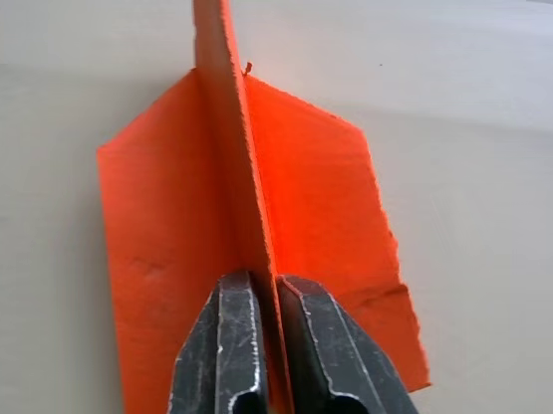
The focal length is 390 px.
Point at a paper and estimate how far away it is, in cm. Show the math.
Position in the image: (206, 214)
Opposite edges: (106, 227), (378, 196)
Size in the image = sqrt((378 - 106)^2 + (227 - 196)^2) = 274 px
True size: about 8.1 cm
Depth = focal length * true size / size in the image = 390 * 8.1 / 274 = 11.5 cm
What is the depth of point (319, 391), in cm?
6.1
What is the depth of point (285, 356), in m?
0.075
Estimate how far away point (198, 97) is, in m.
0.120
